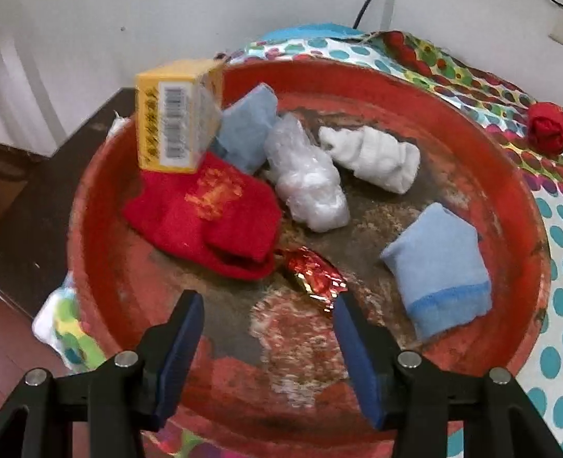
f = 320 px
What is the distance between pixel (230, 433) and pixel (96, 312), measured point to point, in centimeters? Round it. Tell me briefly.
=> Measured in 3D, the distance from pixel (230, 433) to pixel (96, 312) is 8 centimeters.
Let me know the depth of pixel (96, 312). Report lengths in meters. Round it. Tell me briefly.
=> The estimated depth of pixel (96, 312) from the camera is 0.13 meters.
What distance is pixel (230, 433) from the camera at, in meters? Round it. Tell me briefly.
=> Along the camera's viewing axis, pixel (230, 433) is 0.11 meters out.
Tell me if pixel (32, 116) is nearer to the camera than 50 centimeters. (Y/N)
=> N
